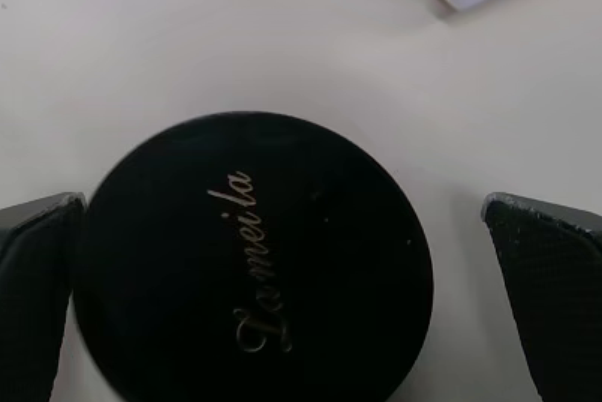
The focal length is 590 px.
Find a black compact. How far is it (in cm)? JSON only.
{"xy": [252, 285], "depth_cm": 8.8}
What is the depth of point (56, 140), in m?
0.133
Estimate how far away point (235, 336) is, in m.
0.084
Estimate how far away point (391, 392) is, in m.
0.082
